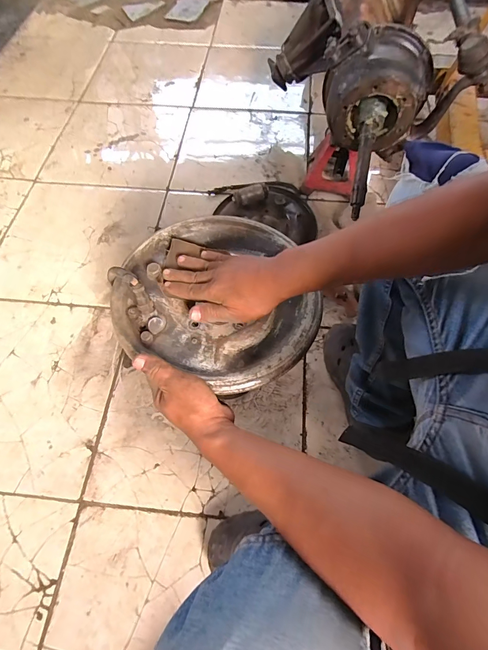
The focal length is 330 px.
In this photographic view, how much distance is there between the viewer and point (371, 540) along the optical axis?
237mm

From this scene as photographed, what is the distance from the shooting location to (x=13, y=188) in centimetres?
95.2

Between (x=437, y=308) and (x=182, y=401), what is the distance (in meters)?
0.306

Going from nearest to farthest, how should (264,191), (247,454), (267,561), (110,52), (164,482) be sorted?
(267,561)
(247,454)
(164,482)
(264,191)
(110,52)

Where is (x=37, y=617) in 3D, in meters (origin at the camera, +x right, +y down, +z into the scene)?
(-0.335, 0.474, 0.538)

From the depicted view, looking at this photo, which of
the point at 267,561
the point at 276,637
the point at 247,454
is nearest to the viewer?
the point at 276,637

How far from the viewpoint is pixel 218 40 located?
4.336 ft

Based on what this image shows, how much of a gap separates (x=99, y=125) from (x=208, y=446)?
3.826 feet

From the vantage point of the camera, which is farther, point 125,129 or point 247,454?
point 125,129

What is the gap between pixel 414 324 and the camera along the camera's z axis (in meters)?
0.407

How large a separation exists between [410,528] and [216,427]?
18.4 centimetres

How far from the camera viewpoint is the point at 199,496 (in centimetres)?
61.8

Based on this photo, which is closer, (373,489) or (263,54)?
(373,489)

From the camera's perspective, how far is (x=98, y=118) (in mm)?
1099

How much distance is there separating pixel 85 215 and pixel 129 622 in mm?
905

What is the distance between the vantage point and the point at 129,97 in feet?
3.795

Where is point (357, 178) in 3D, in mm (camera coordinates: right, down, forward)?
(221, -286, 649)

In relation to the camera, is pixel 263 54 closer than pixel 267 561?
No

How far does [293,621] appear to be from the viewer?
0.218 meters

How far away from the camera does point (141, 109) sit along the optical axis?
112.9 centimetres

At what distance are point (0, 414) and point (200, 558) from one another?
1.603ft

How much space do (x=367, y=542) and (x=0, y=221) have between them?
1.083 metres

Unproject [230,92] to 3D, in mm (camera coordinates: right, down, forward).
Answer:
(-47, -836, 1192)
